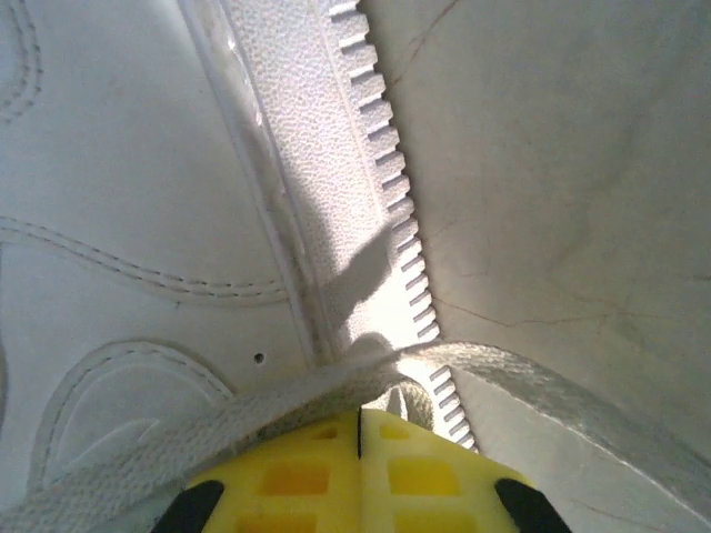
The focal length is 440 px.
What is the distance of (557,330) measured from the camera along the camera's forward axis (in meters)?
0.077

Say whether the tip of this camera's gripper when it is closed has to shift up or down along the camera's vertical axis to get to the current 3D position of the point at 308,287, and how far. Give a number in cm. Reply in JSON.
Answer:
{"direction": "up", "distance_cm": 3.1}

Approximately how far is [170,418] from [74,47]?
0.066 m

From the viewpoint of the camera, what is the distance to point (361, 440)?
0.076m

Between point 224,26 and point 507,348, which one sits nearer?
point 224,26

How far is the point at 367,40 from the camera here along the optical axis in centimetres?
7.7

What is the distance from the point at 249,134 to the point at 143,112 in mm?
17

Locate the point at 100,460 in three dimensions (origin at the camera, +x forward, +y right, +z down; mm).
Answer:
(80, -46, 36)

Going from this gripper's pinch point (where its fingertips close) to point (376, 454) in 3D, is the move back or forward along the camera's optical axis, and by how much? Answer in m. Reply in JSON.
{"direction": "back", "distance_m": 0.022}

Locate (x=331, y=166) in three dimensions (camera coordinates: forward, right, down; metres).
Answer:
(0.082, -0.004, -0.019)

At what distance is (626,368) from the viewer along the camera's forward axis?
7.0 cm

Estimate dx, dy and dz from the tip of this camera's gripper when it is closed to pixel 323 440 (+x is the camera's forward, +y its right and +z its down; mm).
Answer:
(-17, -6, -5)

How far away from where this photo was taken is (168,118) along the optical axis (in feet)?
0.240

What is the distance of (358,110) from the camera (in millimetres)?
81

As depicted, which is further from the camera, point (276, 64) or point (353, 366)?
point (353, 366)

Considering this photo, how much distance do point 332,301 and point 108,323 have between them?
0.042 metres

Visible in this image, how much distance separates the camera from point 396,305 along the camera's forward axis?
0.326 feet

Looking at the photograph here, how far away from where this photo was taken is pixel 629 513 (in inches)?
3.45

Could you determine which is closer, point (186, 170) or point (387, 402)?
point (186, 170)

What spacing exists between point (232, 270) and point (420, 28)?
53 millimetres

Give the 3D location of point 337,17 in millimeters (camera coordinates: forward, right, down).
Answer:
(74, -2, -43)

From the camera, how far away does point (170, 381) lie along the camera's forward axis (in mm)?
84

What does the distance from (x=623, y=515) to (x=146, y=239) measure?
4.30 inches

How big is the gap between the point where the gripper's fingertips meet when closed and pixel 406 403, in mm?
17

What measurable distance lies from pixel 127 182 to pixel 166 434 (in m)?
0.047
